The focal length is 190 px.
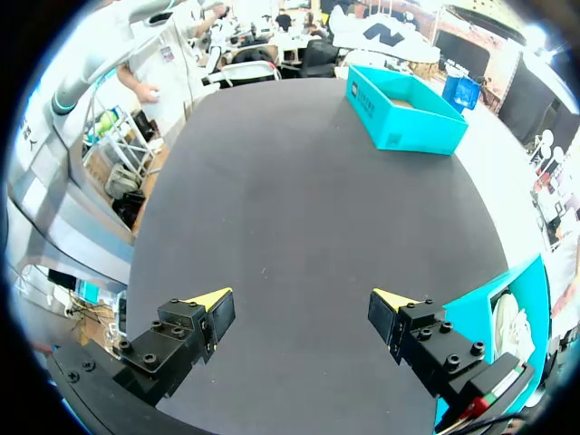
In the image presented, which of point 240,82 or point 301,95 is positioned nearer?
point 301,95

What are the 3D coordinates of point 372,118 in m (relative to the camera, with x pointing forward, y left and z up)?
(0.449, -0.193, 0.292)

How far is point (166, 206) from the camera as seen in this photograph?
0.39m

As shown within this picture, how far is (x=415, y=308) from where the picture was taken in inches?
2.79

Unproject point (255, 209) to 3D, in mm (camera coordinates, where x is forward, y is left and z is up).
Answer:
(376, 95, 27)

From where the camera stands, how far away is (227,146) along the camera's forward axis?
48.1 centimetres

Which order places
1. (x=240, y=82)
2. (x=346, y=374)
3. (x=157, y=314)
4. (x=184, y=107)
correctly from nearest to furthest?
(x=346, y=374), (x=157, y=314), (x=184, y=107), (x=240, y=82)

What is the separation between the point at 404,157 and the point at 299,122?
1.058 ft

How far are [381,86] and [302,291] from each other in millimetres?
788

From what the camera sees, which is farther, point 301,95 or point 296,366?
point 301,95

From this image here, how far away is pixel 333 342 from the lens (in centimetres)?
25.7

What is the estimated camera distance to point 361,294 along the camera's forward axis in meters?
0.29

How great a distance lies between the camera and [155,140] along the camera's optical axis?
186.5cm

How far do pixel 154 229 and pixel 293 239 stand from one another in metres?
0.34

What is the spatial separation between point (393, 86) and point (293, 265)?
30.97 inches

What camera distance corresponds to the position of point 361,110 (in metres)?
0.51

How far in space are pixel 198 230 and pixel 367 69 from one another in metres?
0.77

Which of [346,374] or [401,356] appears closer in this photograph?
[401,356]

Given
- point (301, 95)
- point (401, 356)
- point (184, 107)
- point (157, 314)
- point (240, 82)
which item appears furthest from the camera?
point (240, 82)

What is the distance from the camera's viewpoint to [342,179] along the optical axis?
408 millimetres

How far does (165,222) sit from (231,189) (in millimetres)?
184

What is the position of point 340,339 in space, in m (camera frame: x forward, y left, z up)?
(0.259, -0.060, -0.185)

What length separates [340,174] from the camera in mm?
415
